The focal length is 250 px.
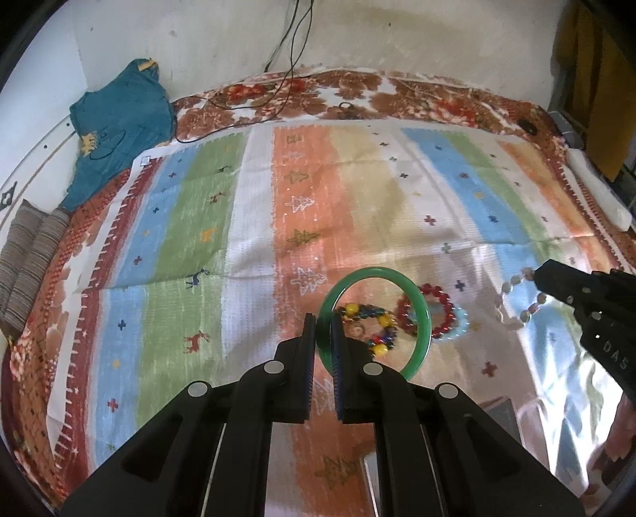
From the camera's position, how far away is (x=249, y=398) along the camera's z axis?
0.203 feet

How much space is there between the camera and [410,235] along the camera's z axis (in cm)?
32.5

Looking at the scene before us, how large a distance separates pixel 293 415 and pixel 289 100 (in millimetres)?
757

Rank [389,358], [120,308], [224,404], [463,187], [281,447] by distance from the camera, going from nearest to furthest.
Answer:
[224,404] → [281,447] → [389,358] → [120,308] → [463,187]

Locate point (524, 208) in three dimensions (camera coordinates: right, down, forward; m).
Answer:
(0.429, -0.114, 0.376)

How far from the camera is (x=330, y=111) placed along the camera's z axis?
578 mm

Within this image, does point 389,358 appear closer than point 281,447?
No

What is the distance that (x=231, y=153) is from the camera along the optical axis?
0.45m

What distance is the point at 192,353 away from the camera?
0.23 m

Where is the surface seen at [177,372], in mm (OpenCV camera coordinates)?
(-163, 124, 219)

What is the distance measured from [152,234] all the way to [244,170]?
20.3 cm

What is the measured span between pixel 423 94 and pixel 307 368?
87.7 centimetres

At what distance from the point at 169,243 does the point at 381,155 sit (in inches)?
16.46

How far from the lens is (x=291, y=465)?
16.8cm

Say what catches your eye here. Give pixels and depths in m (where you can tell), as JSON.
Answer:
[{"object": "striped cloth", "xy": [247, 223], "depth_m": 0.343}, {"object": "green bangle", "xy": [421, 314]}, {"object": "teal garment", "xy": [119, 115]}, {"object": "red bead bracelet", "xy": [449, 314]}]

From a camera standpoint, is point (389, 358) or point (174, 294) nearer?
point (389, 358)

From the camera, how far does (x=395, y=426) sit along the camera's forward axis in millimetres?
51

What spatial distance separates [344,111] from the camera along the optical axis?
0.58 metres
